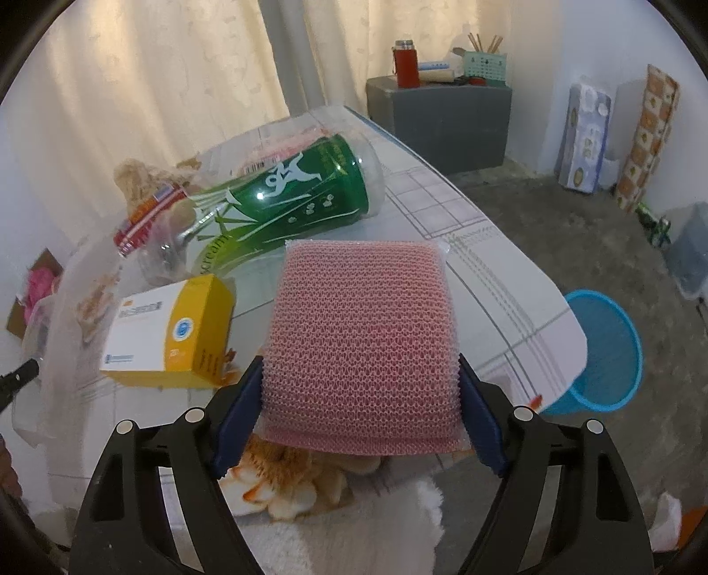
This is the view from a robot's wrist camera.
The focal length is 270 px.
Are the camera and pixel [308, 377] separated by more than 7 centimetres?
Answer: Yes.
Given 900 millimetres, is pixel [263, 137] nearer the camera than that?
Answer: Yes.
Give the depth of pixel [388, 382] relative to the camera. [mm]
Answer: 95 millimetres.
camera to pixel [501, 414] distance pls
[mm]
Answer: 70 millimetres.
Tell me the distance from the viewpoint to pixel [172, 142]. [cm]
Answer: 73.5 centimetres.
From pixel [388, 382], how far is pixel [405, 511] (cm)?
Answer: 7.7 centimetres.
